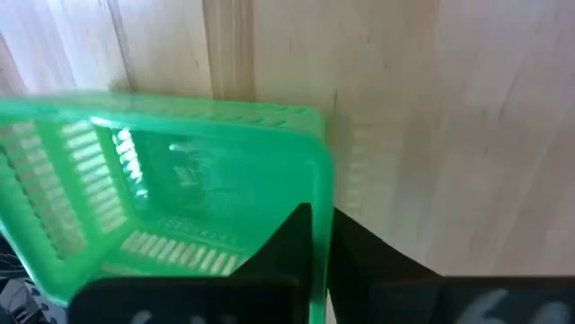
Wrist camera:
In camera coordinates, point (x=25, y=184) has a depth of 0.131 metres.
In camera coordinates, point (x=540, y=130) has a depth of 0.098 metres.
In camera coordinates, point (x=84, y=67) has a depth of 0.156 metres.
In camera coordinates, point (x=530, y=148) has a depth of 0.101 metres.
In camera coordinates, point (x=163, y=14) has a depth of 0.124 metres.
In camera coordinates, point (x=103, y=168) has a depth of 0.160 metres.
